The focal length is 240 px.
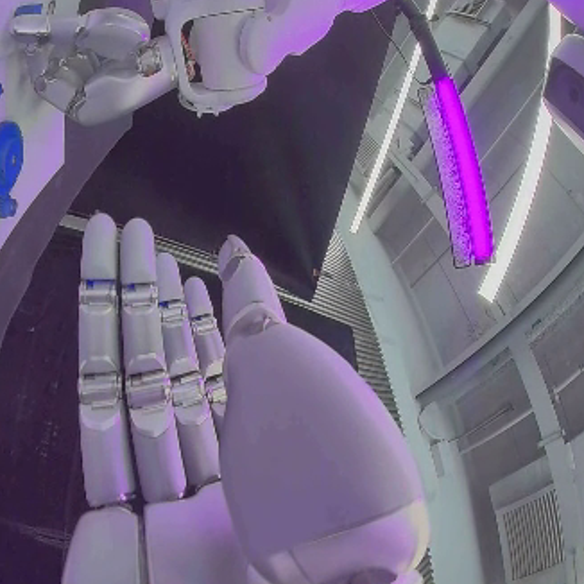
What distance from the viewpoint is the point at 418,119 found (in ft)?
9.595

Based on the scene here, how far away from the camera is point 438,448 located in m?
1.688

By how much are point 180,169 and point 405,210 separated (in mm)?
2826

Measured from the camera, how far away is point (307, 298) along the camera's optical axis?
150.9cm

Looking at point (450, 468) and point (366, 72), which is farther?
point (450, 468)

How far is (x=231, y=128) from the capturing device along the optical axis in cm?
106.2

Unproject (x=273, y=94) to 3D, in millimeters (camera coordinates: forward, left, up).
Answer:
(1069, 76, 789)

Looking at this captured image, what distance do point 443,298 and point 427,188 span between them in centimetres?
103.1

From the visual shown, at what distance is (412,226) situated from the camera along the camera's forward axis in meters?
2.913

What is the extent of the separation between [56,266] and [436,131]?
127.4cm

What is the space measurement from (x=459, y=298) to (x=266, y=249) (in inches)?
92.84

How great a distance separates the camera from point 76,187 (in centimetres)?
34.3

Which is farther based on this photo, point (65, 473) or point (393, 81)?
point (393, 81)

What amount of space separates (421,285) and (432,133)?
2641mm

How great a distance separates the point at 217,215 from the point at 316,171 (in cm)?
58.1

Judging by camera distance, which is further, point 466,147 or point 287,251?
point 287,251

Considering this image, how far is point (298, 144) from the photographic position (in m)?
1.225

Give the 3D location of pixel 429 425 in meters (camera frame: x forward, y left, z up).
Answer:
(1.777, -1.204, -0.877)

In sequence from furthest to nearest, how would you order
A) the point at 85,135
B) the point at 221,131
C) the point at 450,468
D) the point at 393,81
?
the point at 393,81 > the point at 450,468 > the point at 221,131 > the point at 85,135

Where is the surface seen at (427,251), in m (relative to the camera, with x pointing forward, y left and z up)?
(2.800, -1.691, 0.437)

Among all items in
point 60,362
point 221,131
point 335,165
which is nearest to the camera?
point 60,362

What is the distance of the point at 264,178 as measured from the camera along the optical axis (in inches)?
48.27

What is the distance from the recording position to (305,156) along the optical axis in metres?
1.269
